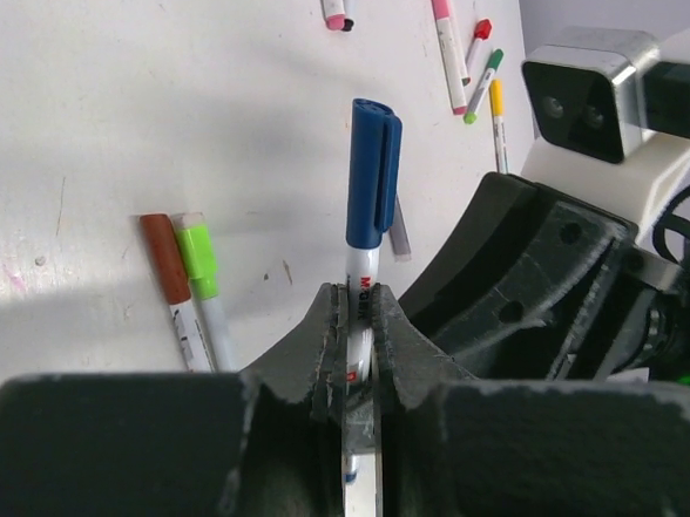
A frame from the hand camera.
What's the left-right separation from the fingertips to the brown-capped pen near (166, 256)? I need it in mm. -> 87 millimeters to the left
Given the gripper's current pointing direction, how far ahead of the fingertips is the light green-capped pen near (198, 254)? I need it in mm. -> approximately 49 millimeters
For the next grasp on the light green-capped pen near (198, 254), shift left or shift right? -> left
